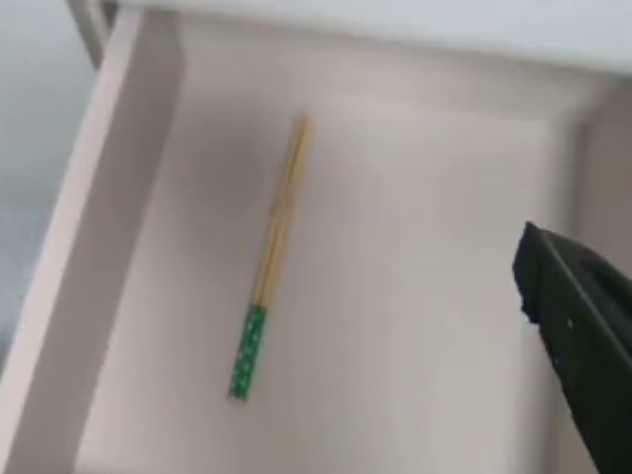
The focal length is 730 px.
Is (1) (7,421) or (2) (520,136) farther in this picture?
(2) (520,136)

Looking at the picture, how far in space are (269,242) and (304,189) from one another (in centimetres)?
5.3

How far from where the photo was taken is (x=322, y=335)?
557mm

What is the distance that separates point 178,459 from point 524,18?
1.192 feet

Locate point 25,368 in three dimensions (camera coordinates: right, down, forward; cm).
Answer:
(-16.8, 7.7, 39.6)

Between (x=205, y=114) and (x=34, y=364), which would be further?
(x=205, y=114)

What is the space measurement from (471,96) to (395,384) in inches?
8.98

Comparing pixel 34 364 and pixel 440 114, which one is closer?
pixel 34 364

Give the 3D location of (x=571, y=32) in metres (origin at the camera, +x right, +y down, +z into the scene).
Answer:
(0.126, -0.103, 0.394)

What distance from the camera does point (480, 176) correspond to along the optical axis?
1.953ft

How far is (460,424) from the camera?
544 mm

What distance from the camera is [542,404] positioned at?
550 millimetres

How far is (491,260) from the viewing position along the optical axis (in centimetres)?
57.8

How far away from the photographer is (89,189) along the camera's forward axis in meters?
0.438

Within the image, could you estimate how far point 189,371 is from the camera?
1.771ft

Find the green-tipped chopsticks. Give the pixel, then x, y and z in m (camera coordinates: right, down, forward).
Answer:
(271, 258), at (-0.037, 0.017, 0.567)

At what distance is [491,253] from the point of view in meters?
0.580

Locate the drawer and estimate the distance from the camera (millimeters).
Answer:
(69,291), 434 millimeters

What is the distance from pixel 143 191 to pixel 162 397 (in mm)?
157
